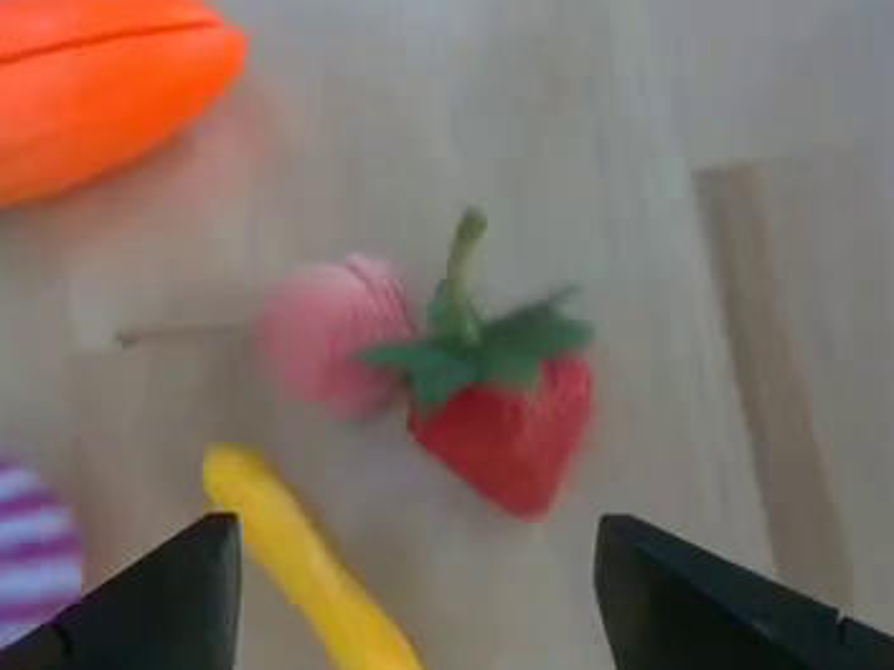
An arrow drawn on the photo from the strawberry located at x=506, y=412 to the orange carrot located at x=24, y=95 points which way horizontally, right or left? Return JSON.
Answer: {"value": "left"}
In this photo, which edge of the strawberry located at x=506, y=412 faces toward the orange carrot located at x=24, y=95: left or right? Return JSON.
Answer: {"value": "left"}
